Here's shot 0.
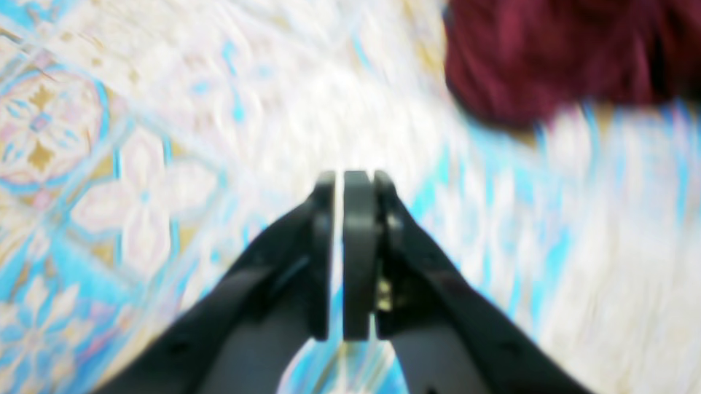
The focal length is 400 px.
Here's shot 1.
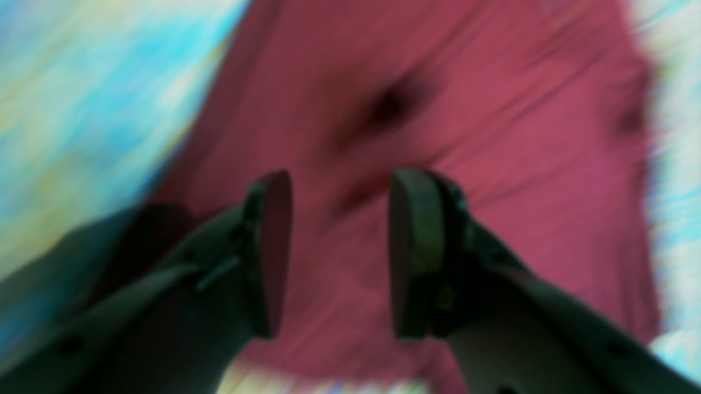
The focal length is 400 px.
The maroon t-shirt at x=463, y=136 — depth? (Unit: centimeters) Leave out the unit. 29.2
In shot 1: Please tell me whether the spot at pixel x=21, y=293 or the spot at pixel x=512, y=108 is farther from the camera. spot at pixel x=512, y=108
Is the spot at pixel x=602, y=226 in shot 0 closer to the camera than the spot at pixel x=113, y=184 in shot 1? No
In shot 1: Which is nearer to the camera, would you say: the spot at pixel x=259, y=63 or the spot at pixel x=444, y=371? spot at pixel x=259, y=63
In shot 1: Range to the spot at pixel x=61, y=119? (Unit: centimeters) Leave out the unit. 15.3
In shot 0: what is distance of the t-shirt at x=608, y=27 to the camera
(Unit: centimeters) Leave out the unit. 25.1
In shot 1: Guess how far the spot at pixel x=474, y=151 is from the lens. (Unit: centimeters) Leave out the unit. 29.8
